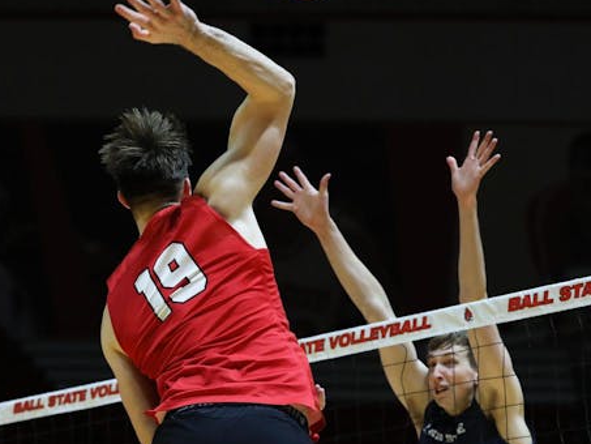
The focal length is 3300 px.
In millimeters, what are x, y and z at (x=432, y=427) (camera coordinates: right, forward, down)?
(525, 12687, 788)

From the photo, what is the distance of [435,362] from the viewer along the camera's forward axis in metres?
12.7

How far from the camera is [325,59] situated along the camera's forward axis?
43.9m

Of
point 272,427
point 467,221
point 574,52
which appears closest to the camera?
point 272,427

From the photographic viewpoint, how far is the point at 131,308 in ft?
31.0

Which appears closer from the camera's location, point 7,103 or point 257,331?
point 257,331

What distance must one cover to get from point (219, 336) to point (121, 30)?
3493 centimetres

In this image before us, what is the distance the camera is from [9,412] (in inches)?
600

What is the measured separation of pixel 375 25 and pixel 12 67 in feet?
16.2

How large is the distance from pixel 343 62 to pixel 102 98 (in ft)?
10.8

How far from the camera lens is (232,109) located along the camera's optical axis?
43.5 meters

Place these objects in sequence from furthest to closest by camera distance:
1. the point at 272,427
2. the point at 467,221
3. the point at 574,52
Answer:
the point at 574,52 > the point at 467,221 > the point at 272,427

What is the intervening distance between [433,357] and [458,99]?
99.9ft

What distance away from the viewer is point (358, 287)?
13551 millimetres

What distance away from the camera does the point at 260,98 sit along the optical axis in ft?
31.4

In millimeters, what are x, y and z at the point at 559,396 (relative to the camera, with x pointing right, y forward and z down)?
(3556, 44751, 2352)

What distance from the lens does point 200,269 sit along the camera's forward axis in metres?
9.23

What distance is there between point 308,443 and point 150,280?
0.75m

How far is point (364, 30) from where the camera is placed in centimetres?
4371

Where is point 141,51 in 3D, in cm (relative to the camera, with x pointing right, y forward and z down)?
(-206, 4421, -228)

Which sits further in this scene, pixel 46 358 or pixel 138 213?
pixel 46 358

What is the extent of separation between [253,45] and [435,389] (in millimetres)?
30596
